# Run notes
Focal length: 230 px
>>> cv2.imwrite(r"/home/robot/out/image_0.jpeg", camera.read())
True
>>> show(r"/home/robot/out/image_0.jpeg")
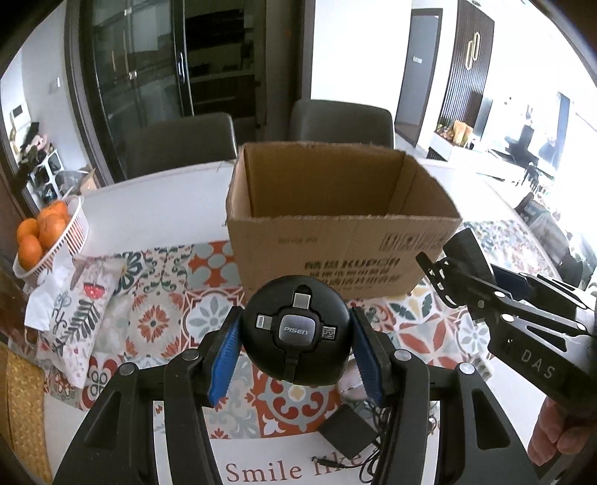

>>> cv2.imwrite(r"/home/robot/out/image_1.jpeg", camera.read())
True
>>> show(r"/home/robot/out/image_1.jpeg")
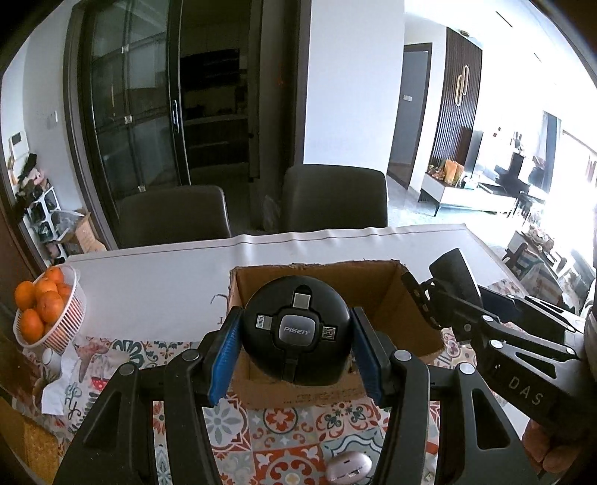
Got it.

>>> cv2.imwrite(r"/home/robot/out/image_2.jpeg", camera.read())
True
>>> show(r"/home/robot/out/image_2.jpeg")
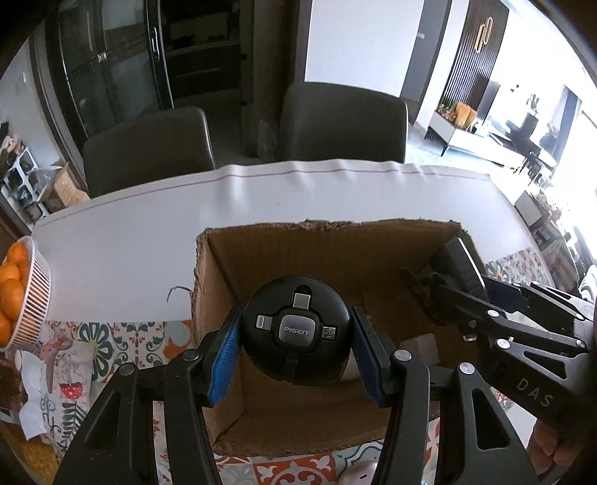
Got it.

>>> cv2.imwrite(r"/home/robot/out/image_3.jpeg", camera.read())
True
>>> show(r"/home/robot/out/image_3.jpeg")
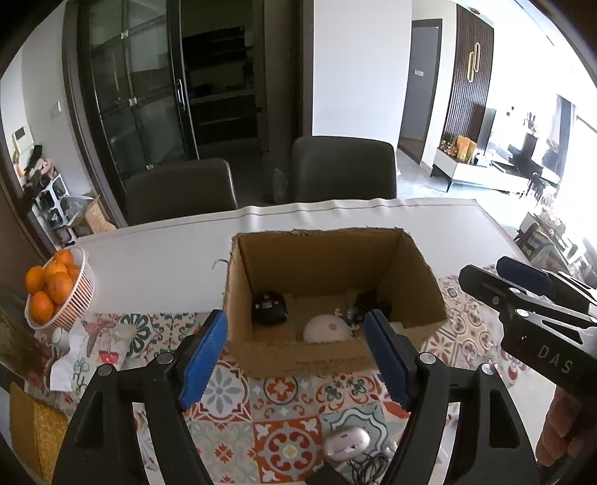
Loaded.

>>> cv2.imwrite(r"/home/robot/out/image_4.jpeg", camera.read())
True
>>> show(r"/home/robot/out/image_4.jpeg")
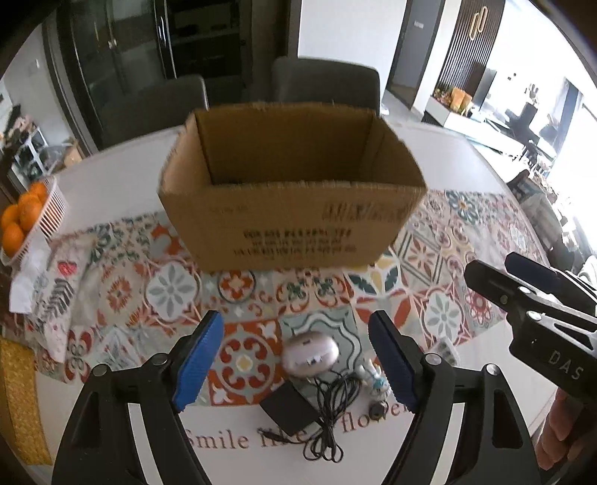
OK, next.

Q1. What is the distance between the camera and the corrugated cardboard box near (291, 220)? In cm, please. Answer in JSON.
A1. {"result_cm": 19.3}

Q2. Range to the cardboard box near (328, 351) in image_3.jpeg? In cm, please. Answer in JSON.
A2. {"result_cm": 20.4}

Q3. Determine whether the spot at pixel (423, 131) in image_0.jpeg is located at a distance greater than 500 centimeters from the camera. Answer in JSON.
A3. {"result": false}

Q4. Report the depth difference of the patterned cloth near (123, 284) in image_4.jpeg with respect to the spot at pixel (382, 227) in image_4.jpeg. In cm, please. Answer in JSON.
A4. {"result_cm": 5.2}

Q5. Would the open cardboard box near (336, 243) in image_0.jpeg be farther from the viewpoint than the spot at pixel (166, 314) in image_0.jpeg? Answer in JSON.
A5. {"result": false}

